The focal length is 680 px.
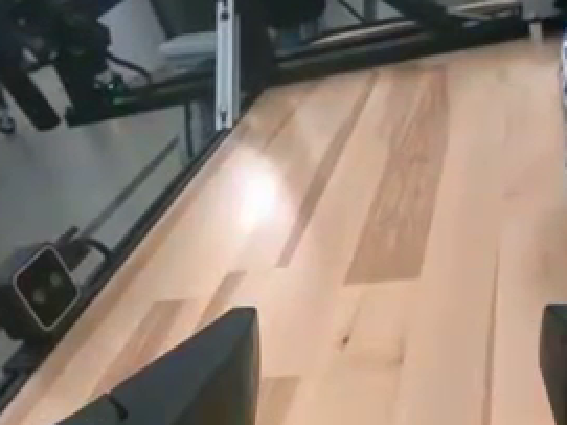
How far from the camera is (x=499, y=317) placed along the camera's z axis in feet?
1.058

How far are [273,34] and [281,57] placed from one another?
27mm

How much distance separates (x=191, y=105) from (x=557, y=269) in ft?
1.647

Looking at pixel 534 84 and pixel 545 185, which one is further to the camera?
pixel 534 84

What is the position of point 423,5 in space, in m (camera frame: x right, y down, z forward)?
(0.147, -0.215, 0.698)

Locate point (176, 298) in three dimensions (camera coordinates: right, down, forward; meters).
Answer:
(-0.066, 0.054, 0.431)

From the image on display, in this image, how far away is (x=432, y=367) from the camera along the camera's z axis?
30.9cm

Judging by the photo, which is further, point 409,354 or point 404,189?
point 404,189

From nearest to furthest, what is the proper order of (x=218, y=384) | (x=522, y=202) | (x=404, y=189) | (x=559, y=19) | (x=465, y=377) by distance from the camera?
(x=218, y=384), (x=465, y=377), (x=522, y=202), (x=404, y=189), (x=559, y=19)

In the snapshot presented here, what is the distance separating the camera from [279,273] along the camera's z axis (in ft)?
1.381

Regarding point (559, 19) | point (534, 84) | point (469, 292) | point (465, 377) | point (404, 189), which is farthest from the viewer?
point (559, 19)

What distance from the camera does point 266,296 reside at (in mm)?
402

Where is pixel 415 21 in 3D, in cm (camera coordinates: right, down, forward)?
(14.2, -20.4, 72.0)

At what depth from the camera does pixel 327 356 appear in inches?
13.32

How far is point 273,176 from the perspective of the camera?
1.792 feet

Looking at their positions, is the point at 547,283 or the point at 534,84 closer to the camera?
the point at 547,283

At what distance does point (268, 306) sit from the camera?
15.46 inches

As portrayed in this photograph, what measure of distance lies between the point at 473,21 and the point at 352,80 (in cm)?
13.9

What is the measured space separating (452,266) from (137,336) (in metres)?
0.189

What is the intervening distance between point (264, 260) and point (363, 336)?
113mm

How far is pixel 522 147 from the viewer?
462 millimetres

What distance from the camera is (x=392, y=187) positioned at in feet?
1.544

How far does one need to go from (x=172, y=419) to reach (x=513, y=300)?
29.0 cm
